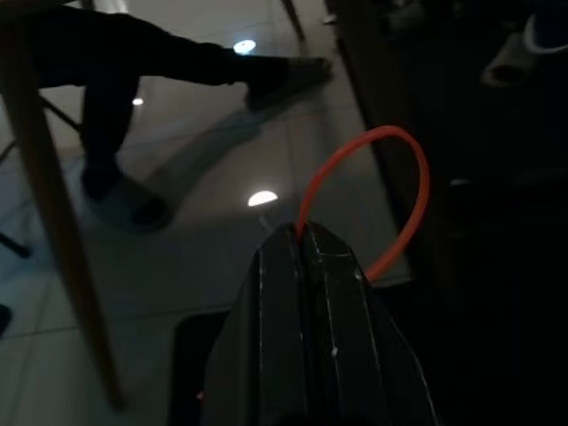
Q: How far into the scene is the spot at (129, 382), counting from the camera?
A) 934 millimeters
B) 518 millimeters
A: A) 934 millimeters
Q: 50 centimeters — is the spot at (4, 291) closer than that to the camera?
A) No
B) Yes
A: A) No
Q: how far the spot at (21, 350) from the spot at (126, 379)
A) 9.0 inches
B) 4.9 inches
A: A) 9.0 inches
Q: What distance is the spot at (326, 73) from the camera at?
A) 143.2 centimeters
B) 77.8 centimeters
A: A) 143.2 centimeters
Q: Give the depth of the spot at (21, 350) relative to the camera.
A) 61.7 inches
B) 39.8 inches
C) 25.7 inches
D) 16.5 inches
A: B) 39.8 inches
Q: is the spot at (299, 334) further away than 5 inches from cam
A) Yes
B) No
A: B) No
